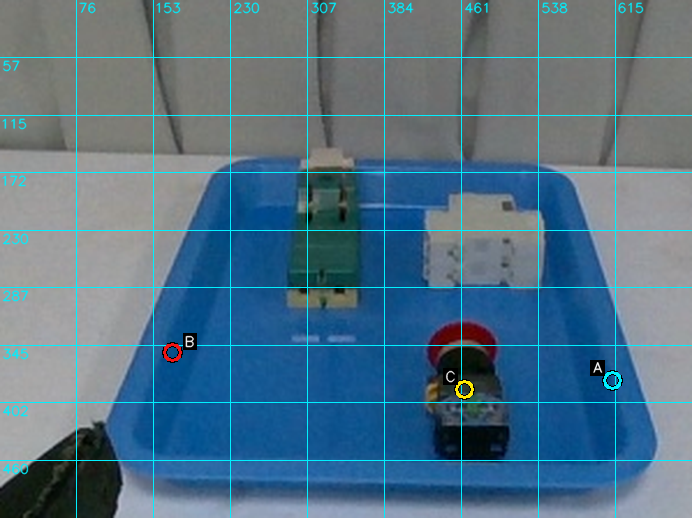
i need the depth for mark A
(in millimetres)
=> 471 mm
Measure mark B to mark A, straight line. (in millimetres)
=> 234 mm
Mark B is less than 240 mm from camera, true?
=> nope
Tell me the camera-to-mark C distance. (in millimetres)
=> 457 mm
